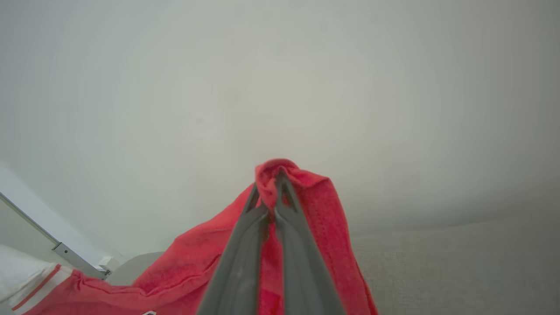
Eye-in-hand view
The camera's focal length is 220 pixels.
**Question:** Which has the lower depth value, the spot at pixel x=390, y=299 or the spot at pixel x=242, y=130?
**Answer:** The spot at pixel x=390, y=299, by the look of it.

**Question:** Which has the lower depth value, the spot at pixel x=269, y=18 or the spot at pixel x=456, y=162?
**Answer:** The spot at pixel x=269, y=18, by the look of it.

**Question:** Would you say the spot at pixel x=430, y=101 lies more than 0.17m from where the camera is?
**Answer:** yes

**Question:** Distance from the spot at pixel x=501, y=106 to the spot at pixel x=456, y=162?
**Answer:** It's about 0.11m.

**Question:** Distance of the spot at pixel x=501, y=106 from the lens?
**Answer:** The spot at pixel x=501, y=106 sits about 0.30m away.

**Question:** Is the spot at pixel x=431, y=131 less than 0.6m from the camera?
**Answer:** yes

